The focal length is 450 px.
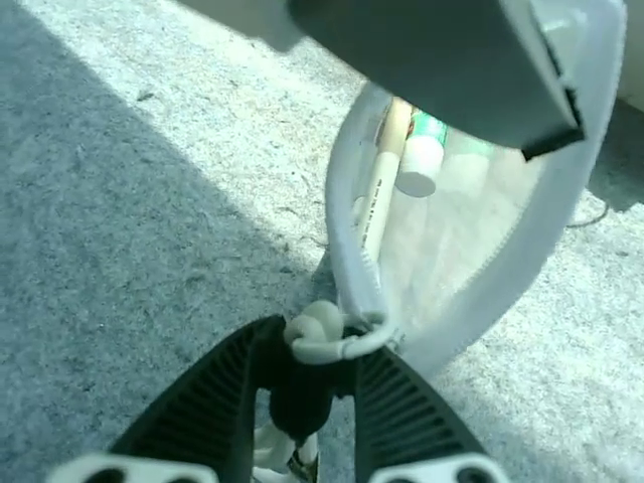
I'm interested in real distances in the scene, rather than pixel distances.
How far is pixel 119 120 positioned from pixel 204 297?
0.172 meters

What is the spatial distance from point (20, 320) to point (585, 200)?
1.311 feet

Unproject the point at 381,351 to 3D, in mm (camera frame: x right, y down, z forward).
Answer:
(11, 26, 109)

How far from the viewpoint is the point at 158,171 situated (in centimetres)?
32.5

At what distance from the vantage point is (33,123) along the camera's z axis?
1.104ft

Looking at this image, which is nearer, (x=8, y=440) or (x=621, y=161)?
(x=8, y=440)

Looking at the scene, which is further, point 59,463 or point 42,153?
point 42,153

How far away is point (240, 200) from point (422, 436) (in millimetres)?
258

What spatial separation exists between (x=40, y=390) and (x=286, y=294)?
0.447 feet

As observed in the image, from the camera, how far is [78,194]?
0.997 feet

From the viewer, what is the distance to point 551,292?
31.0 cm

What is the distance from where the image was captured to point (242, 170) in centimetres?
33.6

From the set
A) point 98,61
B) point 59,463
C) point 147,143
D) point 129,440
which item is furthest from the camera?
point 98,61

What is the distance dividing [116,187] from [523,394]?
0.957 ft

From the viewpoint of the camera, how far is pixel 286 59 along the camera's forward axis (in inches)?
16.65

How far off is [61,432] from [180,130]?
0.728 ft

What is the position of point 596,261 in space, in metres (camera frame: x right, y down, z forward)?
(0.191, 0.014, 0.332)

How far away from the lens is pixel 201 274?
0.922 feet

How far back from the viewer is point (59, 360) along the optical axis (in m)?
0.240

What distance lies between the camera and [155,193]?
313mm

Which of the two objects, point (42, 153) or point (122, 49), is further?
point (122, 49)

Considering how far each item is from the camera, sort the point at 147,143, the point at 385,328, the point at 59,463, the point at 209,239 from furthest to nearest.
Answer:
the point at 147,143 → the point at 209,239 → the point at 59,463 → the point at 385,328

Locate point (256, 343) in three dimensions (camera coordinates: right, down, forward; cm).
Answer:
(-1.9, 2.4, 10.9)
